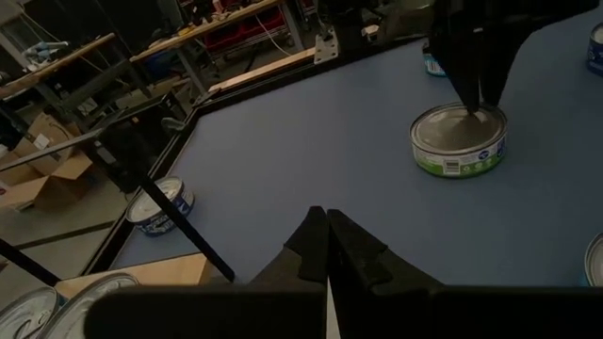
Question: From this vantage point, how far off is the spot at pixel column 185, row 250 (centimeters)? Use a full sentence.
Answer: The spot at pixel column 185, row 250 lies at roughly 36.0 cm from the camera.

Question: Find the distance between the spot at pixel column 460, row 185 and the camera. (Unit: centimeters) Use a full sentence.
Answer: From the viewpoint of this photo, the spot at pixel column 460, row 185 is 28.4 cm away.

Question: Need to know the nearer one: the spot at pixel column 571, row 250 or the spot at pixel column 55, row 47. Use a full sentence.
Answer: Of the spot at pixel column 571, row 250 and the spot at pixel column 55, row 47, nearest the camera position is the spot at pixel column 571, row 250.

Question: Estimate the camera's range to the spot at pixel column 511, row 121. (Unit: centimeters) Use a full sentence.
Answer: The estimated depth of the spot at pixel column 511, row 121 from the camera is 32.1 cm.

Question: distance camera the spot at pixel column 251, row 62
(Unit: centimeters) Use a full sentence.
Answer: In this image, the depth of the spot at pixel column 251, row 62 is roughly 352.3 cm.

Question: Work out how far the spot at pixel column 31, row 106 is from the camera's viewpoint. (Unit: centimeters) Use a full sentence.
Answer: The scene depth at the spot at pixel column 31, row 106 is 292.7 cm.

